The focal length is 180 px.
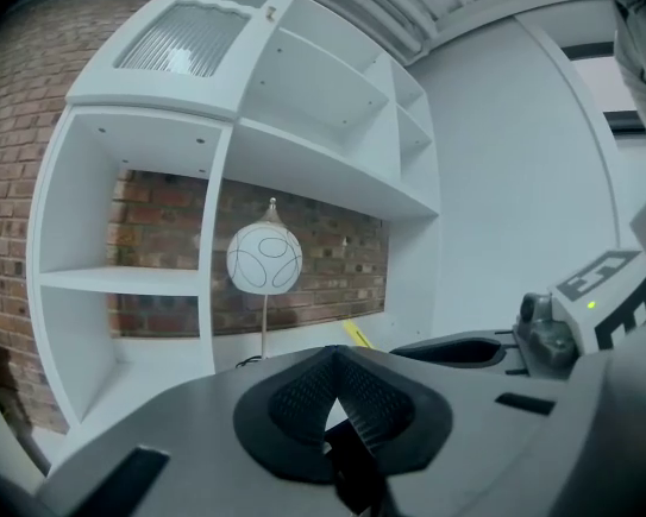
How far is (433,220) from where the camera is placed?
0.609 m

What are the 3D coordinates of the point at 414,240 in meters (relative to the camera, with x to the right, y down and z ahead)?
(0.372, -0.072, 0.676)

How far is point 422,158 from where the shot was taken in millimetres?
623

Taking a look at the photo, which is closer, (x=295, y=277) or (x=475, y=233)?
(x=295, y=277)

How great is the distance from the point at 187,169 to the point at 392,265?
787 millimetres

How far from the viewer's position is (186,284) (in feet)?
0.685

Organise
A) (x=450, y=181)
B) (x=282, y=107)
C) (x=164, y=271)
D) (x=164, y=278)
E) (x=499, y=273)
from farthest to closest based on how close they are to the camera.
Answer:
(x=450, y=181), (x=282, y=107), (x=499, y=273), (x=164, y=271), (x=164, y=278)

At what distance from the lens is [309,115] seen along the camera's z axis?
21.30 inches

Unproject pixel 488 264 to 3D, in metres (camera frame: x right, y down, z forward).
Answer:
(0.539, 0.022, 0.457)

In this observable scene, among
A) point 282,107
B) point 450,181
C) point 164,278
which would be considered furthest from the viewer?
point 450,181

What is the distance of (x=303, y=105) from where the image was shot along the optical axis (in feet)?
1.611

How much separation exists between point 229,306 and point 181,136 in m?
0.446

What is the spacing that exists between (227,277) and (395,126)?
67.5 centimetres

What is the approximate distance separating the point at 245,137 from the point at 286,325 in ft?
1.814

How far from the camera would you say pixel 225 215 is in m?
0.487

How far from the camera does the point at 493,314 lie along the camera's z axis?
43.1cm

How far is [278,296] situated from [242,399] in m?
0.556

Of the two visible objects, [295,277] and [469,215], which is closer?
[295,277]

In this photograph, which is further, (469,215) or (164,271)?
(469,215)

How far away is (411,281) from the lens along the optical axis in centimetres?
68.2

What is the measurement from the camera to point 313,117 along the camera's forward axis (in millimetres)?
548

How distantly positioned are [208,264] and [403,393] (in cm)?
24.8

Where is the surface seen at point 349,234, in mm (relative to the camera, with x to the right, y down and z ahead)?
(109, -100, 737)
